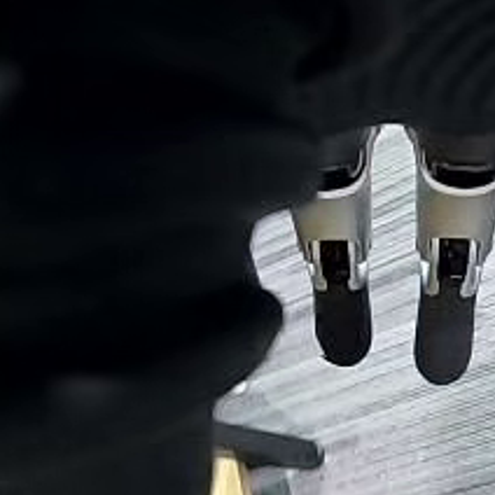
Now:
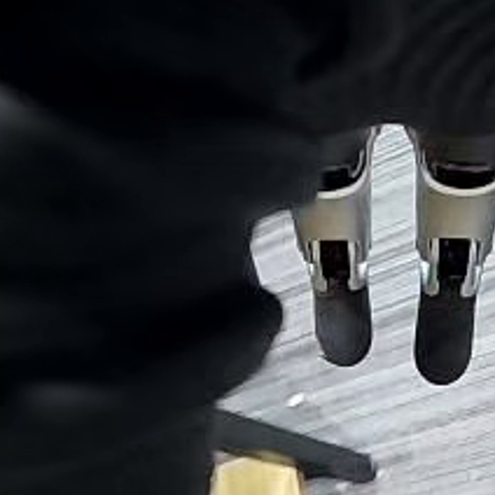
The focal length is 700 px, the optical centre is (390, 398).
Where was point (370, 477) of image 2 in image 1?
[316, 463]
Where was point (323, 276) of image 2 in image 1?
on the gripper
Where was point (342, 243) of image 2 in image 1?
on the gripper
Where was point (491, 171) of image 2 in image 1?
on the gripper
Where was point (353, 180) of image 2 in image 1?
on the gripper
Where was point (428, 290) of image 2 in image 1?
on the gripper
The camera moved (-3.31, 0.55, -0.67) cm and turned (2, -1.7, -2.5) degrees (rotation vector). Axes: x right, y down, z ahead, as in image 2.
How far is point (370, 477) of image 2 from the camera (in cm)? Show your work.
Same point in image 1: (316, 463)
Lens distortion: small
With the camera's turn undone = (316, 463) rotated by (-2, 1.7, 2.5) degrees = (333, 485)
Disparity in x = 333 - 370 = -37 px
Pixels from centre = 333 - 390 = -57 px
Depth = (focal length * move right - pixels from centre * move ahead) / disparity = (700 * (-3.31) - (-57) * (-0.67)) / (-37) = (-2317 - 38.19) / (-37) = -2355.19 / (-37) = 63.7 cm
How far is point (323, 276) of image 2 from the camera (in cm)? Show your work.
Same point in image 1: it moves with the camera, so can't triangulate
Estimated depth: about 15.0 cm
